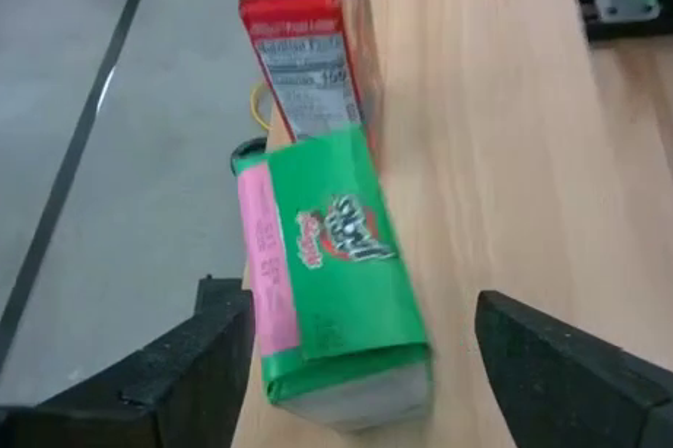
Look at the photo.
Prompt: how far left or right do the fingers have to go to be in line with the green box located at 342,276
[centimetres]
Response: left 0.6 centimetres

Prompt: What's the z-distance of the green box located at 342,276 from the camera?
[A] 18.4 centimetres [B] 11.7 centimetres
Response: B

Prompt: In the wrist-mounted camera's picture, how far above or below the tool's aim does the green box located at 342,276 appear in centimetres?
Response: up 0.4 centimetres

